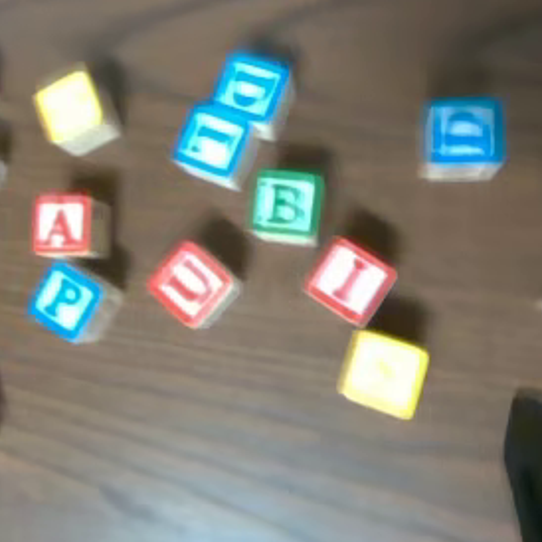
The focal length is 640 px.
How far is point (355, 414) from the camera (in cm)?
30.7
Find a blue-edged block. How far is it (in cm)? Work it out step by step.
Pixel: (465, 139)
Opposite edges: (463, 97), (463, 179)
Size in the image = 179 - 97 = 82 px
Real size ~ 3.6 cm
Distance from the camera = focal length * real size / size in the image = 640 * 3.6 / 82 = 28.1 cm
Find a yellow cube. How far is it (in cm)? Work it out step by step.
Pixel: (386, 364)
Opposite edges: (347, 361), (422, 386)
Size in the image = sqrt((422 - 347)**2 + (386 - 361)**2) = 79 px
Real size ~ 3.3 cm
Distance from the camera = focal length * real size / size in the image = 640 * 3.3 / 79 = 26.7 cm
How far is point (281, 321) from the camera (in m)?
0.321
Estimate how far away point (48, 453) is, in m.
0.337
